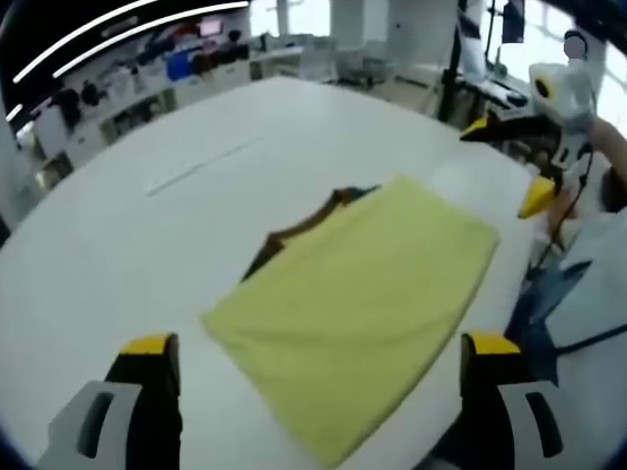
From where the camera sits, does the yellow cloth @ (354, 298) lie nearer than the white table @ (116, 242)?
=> yes
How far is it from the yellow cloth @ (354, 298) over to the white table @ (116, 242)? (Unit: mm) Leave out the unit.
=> 393
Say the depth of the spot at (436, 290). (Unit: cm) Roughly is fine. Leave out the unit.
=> 24
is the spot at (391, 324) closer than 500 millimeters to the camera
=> yes
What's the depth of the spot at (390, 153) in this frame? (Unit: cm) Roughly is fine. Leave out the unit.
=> 44
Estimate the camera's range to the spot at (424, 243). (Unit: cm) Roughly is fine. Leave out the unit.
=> 28
